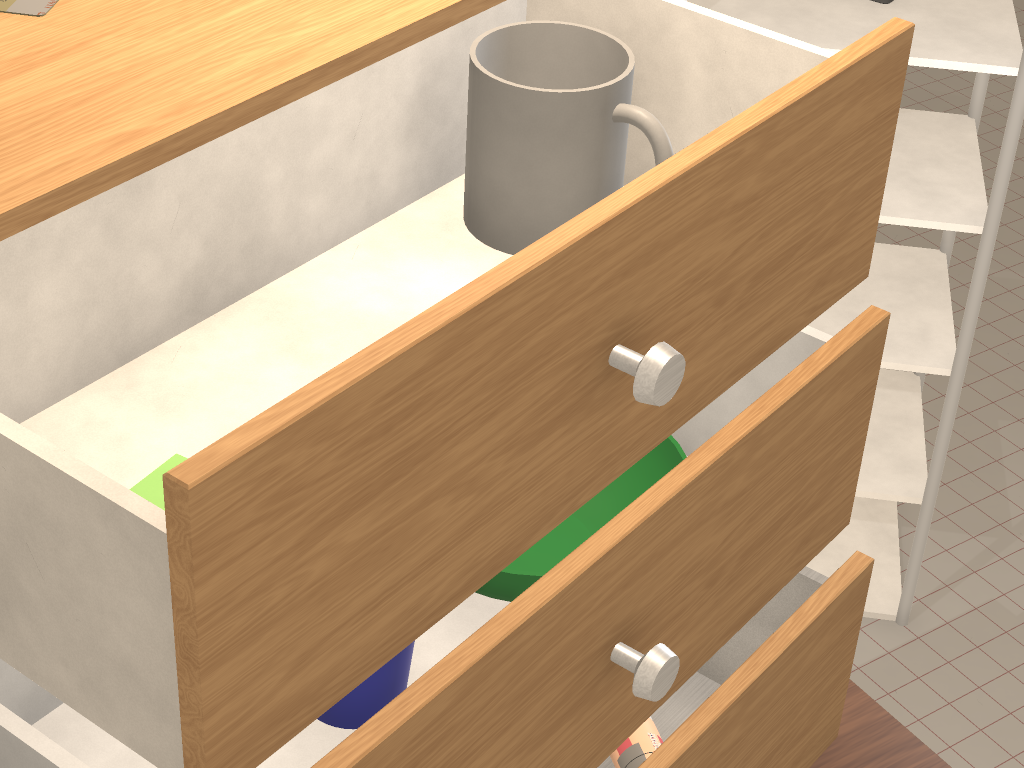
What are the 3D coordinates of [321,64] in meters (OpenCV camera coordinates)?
(-0.084, -0.140, 0.822)

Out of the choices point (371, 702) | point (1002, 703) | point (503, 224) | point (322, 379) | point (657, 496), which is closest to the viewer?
point (322, 379)

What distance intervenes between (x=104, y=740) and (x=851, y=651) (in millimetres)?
455

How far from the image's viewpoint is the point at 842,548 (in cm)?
267.4

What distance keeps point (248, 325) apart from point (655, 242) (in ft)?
0.802

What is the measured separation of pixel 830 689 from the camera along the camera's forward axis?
3.690ft

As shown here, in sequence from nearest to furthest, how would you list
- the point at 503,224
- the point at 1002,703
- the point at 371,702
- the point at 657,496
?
the point at 657,496
the point at 371,702
the point at 503,224
the point at 1002,703

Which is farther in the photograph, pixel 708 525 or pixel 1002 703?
pixel 1002 703

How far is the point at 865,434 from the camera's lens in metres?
1.054

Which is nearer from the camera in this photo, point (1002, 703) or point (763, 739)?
point (763, 739)

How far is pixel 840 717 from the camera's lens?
116.6 centimetres

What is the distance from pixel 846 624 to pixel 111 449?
0.467m

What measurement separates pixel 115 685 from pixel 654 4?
0.498m

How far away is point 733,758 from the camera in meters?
1.028

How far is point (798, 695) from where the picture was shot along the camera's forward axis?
3.537 ft

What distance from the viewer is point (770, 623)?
115.6 cm

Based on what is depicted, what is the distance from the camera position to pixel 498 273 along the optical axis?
0.712 meters

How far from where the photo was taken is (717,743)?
997mm

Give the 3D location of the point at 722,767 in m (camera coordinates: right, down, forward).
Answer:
(0.115, 0.209, 1.019)

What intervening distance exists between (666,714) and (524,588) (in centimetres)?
25.9

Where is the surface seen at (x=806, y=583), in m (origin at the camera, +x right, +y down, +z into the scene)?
(0.177, 0.120, 1.122)

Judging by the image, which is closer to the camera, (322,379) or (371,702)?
(322,379)

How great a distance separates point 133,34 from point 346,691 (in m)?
0.315
